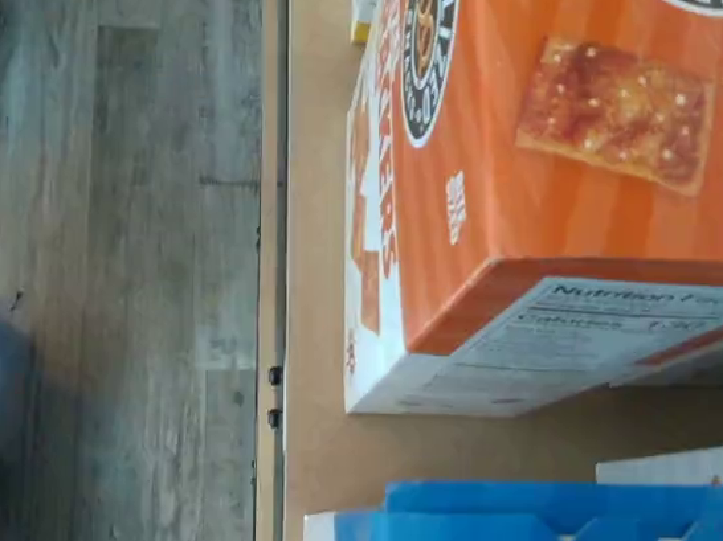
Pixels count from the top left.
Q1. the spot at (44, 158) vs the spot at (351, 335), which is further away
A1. As for the spot at (44, 158) and the spot at (351, 335), the farther away is the spot at (44, 158).

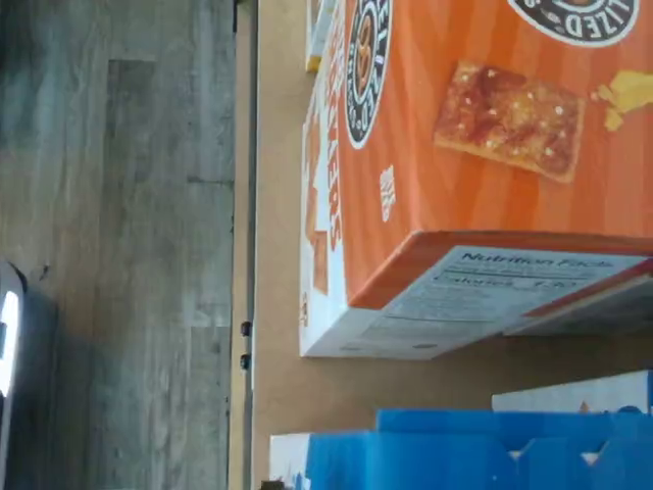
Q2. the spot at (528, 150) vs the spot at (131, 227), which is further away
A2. As for the spot at (528, 150) and the spot at (131, 227), the farther away is the spot at (131, 227).

